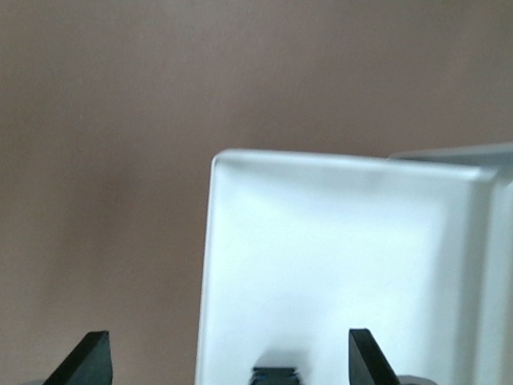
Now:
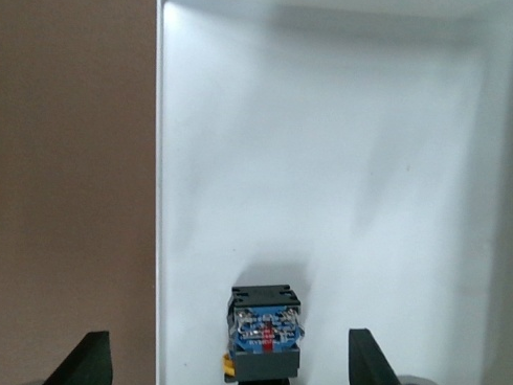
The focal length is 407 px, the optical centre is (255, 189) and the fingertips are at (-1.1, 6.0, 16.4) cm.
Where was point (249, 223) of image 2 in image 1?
[268, 319]
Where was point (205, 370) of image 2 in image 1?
out of view
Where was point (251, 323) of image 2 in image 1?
out of view
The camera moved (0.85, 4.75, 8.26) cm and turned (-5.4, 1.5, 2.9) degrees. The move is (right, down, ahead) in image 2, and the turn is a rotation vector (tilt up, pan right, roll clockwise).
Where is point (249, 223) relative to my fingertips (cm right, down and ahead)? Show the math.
In image 1: (268, 319)
Lens distortion: small
Corrected for the turn = (268, 319) rotated by (5.4, -1.5, -2.9) degrees = (263, 277)
Parallax in y = 277 − 223 = 54 px
Pixels from centre = 277 − 189 = 88 px
Depth = (focal length × move down − pixels from centre × move ahead) / parallax = (407 × 4.75 − 88 × 8.26) / 54 = (1933.25 − 726.88) / 54 = 1206.37 / 54 = 22.3 cm
Right of the camera = (x − centre x) × depth / focal length = (249 − 255) × 22.3 / 407 = -0.3 cm
Down from the camera = (y − centre y) × depth / focal length = (223 − 189) × 22.3 / 407 = 1.9 cm
From the fingertips = (right, down, depth) − fingertips = (-0.3, 1.9, 22.3) − (-1.1, 6.0, 16.4) = (0.8, -4.1, 5.9) cm
Between the fingers? no
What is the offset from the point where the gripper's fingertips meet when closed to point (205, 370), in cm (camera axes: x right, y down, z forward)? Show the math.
In image 1: out of view, so can't triangulate
Depth ≈ 22.5 cm
Right of the camera = (x − centre x) × depth / focal length = (205 − 255) × 22.5 / 407 = -2.8 cm
Down from the camera = (y − centre y) × depth / focal length = (370 − 189) × 22.5 / 407 = 10.0 cm
From the fingertips = (right, down, depth) − fingertips = (-2.8, 10.0, 22.5) − (-1.1, 6.0, 16.4) = (-1.7, 4.0, 6.1) cm
Between the fingers? no
